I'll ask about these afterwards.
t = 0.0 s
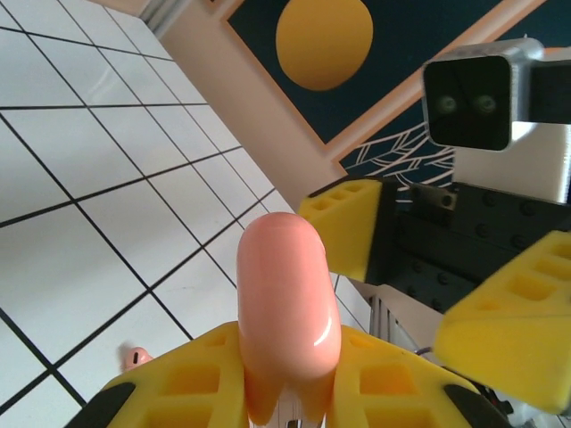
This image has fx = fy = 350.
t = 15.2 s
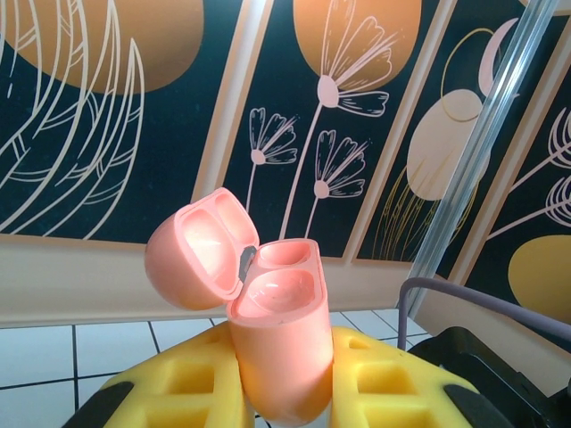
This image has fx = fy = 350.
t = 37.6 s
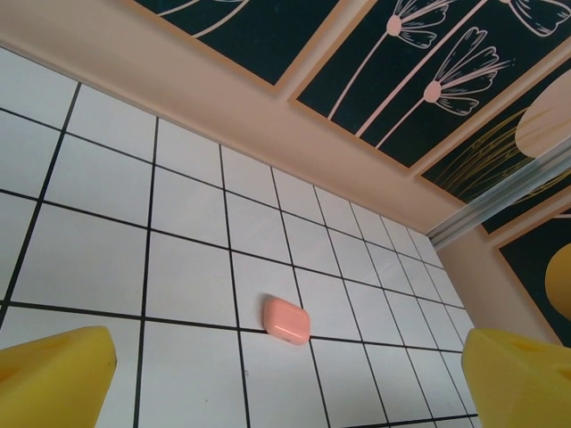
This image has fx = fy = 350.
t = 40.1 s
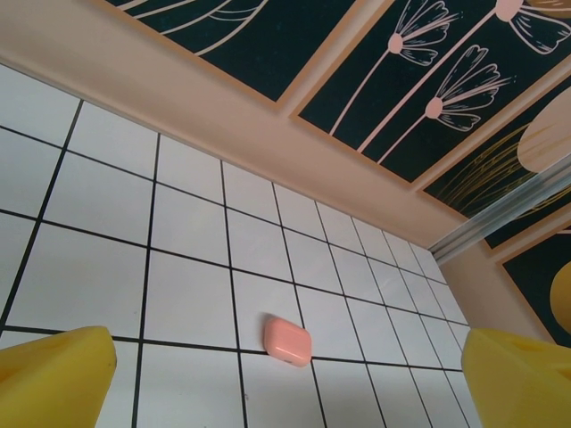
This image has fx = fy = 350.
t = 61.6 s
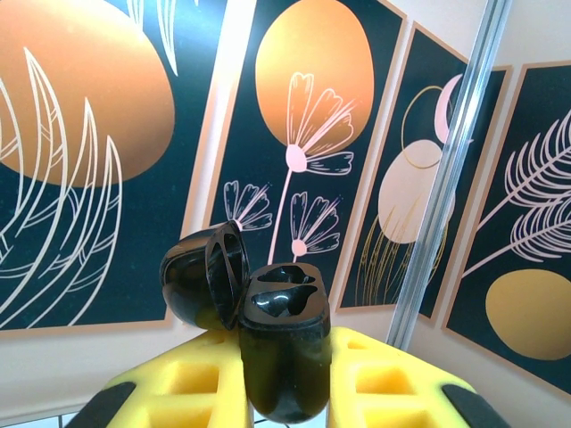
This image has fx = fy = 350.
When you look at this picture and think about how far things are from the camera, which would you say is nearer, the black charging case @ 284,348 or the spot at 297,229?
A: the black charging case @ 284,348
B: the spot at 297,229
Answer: A
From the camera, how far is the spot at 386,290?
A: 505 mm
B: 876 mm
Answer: B
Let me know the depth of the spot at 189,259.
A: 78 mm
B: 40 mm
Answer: A
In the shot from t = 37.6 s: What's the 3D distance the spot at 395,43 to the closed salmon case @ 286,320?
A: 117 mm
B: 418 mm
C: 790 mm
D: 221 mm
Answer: B
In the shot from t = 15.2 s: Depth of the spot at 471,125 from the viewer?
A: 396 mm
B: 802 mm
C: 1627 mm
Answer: B
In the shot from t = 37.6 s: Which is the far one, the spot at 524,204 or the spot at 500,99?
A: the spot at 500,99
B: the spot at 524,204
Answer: B
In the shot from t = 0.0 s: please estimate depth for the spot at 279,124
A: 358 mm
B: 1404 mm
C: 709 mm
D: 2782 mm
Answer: C
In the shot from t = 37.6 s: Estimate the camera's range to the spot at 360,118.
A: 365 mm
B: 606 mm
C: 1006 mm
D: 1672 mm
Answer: B
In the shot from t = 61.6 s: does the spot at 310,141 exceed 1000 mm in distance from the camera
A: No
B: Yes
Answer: A
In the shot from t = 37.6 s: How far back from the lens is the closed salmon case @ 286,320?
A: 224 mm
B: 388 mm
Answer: B
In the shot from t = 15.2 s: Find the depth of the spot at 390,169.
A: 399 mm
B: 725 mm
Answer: B
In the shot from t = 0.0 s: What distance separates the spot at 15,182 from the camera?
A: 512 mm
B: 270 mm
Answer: B
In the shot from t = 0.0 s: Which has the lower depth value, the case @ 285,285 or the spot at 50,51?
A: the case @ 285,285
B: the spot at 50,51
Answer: A
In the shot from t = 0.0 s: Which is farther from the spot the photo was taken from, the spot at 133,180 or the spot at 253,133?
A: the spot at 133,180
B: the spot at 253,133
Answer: B
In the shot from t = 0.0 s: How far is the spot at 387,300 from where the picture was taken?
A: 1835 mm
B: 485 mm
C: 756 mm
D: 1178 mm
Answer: C
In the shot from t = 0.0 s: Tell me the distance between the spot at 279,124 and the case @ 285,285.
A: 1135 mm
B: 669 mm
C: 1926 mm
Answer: B
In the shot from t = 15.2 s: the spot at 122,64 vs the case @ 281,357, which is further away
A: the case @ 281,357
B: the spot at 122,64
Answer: B
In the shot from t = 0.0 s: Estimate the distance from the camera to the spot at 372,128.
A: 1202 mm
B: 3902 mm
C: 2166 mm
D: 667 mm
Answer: D
